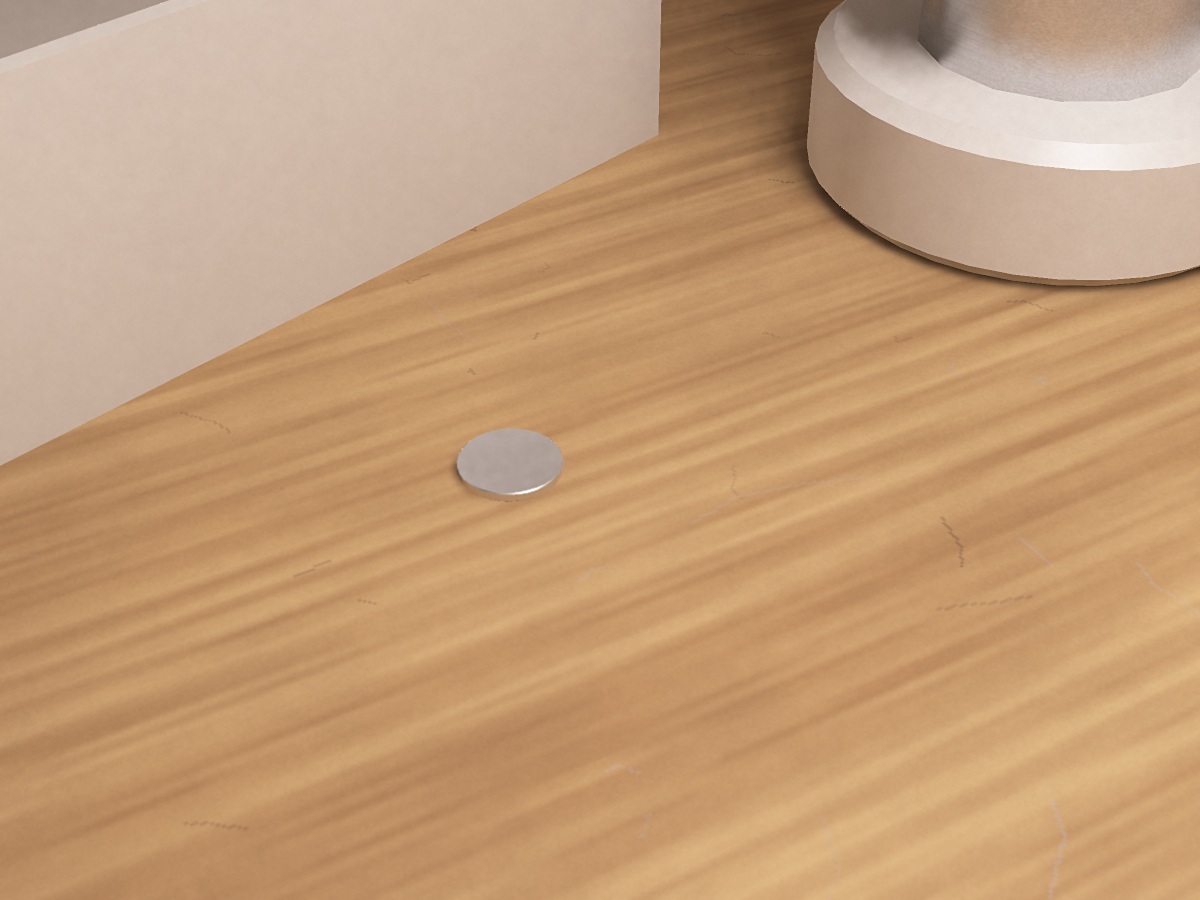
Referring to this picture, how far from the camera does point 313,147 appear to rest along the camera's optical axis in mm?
343

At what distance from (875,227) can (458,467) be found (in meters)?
0.124

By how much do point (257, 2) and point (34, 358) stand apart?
80 millimetres

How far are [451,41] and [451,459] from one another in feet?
0.322

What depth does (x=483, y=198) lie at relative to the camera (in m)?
0.389

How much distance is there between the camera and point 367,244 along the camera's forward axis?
367 mm

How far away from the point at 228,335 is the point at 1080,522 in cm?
17.6

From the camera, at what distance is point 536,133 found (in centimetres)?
39.2

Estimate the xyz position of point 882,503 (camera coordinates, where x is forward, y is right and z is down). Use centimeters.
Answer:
(31.0, 5.3, 1.0)

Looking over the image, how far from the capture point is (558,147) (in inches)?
15.77

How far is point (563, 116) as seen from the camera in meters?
0.397

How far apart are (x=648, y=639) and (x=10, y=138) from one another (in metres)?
0.142

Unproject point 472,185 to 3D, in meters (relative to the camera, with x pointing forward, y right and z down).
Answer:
(0.384, -0.030, -0.061)

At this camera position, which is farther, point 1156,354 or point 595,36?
point 595,36

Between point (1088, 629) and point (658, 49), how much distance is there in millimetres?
196

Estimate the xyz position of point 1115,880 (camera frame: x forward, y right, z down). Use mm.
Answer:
(242, 75, 63)

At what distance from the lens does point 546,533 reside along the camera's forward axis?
0.304 m

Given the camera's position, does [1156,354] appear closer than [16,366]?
No

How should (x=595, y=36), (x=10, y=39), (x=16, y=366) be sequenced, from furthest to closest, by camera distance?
(x=10, y=39)
(x=595, y=36)
(x=16, y=366)

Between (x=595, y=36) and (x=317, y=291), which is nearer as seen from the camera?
(x=317, y=291)

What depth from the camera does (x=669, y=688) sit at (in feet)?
0.895

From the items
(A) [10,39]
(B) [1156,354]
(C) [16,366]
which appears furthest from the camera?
(A) [10,39]

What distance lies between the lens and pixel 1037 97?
1.200 feet
